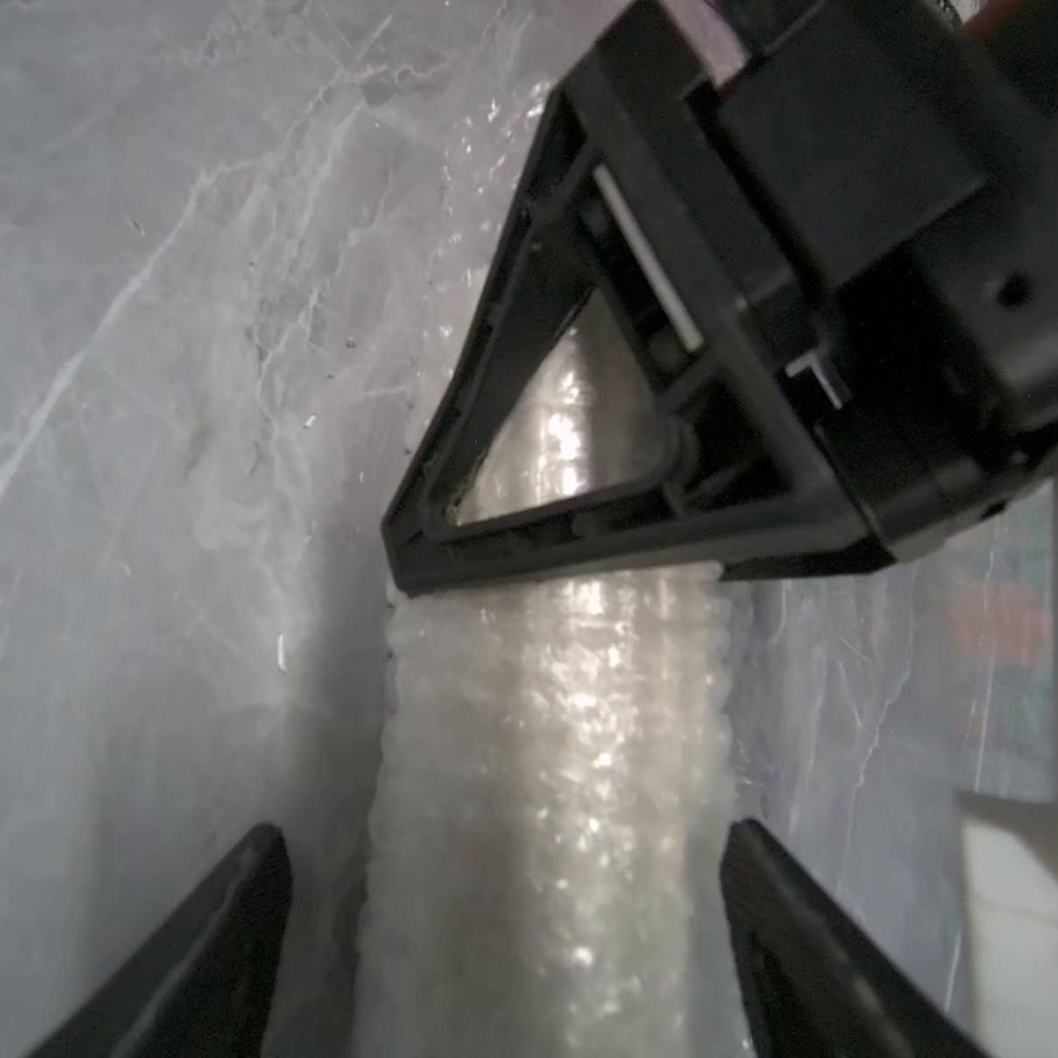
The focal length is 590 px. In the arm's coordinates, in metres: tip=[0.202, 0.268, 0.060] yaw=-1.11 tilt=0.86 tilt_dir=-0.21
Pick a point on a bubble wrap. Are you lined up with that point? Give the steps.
Bubble wrap: at (561, 697)
Spot straight below the gripper: (471, 843)
Error right in the picture ≈ 0.010 m
Error up in the picture ≈ 0.023 m
Picture right, in the arm's axes = (cos(yaw), sin(yaw)) = (cos(-1.11), sin(-1.11)) = (0.445, -0.896)
Picture up, in the arm's axes = (-sin(yaw), cos(yaw)) = (0.896, 0.445)
Move = error right · picture right + error up · picture up = 0.010 · (0.445, -0.896) + 0.023 · (0.896, 0.445) = (0.025, 0.001) m
Goal = tip + move = (0.202, 0.268) + (0.025, 0.001) = (0.227, 0.269) m
Distance to move = √(0.025² + 0.001²) = 0.025 m
Lined up (within 0.02 m)? 0.025 ≥ 0.02, so no
